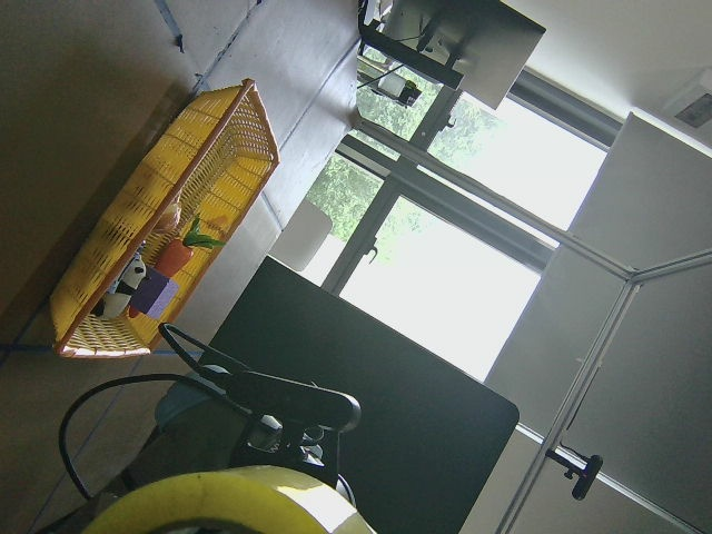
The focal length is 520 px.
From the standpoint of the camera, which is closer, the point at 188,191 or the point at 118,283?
the point at 118,283

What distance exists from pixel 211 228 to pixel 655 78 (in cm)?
245.0

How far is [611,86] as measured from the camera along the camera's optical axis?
8.848ft

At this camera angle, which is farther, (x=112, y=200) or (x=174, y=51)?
(x=112, y=200)

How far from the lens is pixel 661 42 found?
2218mm

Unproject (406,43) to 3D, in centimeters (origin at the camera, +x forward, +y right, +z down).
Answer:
(138.6, 13.4, -60.6)

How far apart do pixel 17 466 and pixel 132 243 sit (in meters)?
0.452

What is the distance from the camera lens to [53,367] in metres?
0.715

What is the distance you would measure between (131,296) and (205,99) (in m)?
0.270

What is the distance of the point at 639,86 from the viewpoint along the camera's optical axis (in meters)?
2.570

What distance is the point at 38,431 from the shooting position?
0.772 m

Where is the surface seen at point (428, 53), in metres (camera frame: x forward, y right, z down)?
(1.369, 0.191, -0.572)

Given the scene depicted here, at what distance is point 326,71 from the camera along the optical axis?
1.082 m

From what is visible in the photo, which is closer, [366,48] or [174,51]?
[174,51]

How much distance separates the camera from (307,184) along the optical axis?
144.7 centimetres

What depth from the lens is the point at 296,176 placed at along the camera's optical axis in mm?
1300

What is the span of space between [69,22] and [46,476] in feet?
2.571

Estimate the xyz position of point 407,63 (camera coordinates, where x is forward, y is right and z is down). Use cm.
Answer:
(129.3, 12.8, -51.5)

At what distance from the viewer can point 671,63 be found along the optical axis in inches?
90.86

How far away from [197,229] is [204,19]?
0.337 meters

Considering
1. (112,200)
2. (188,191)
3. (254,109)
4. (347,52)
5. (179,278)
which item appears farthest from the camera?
(347,52)

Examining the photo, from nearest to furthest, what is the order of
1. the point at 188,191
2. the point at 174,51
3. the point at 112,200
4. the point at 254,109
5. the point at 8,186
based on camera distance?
the point at 8,186
the point at 174,51
the point at 112,200
the point at 254,109
the point at 188,191

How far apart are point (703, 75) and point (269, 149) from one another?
226.3cm
